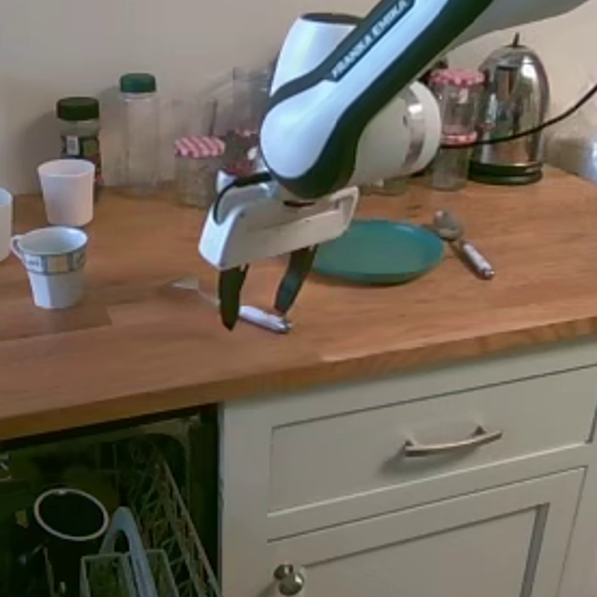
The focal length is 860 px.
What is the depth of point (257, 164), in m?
0.86
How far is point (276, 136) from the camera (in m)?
0.71
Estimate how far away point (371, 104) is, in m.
0.66
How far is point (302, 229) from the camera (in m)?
0.92
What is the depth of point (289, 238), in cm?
91.1
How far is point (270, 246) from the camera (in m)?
0.90
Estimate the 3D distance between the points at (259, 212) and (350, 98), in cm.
21.1
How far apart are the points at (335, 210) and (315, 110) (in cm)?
26.8
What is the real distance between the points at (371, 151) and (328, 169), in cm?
4.7
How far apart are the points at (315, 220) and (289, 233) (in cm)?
3.8
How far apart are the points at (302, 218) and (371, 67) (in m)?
0.28
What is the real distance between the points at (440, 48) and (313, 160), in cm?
13.1
